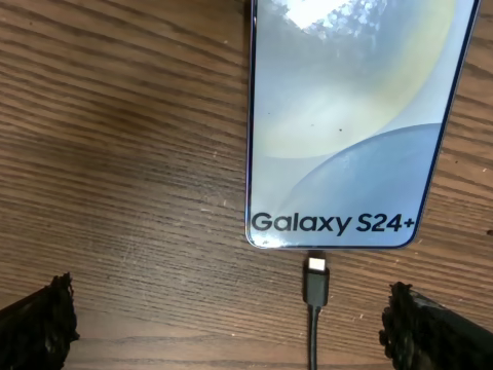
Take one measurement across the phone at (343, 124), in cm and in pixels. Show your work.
Real size ≈ 7.5 cm
Opposite edges: (249, 124), (445, 125)
Size in the image = √((445 − 249)² + (125 − 124)²) = 196 px
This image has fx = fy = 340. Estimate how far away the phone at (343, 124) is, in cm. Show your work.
Distance = focal length × real size / size in the image = 340 × 7.5 / 196 = 13.0 cm
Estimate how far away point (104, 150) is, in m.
0.14
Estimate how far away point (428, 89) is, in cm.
12.1
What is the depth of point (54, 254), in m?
0.16
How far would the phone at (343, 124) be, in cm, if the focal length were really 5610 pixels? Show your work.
Distance = focal length × real size / size in the image = 5610 × 7.5 / 196 = 214.7 cm
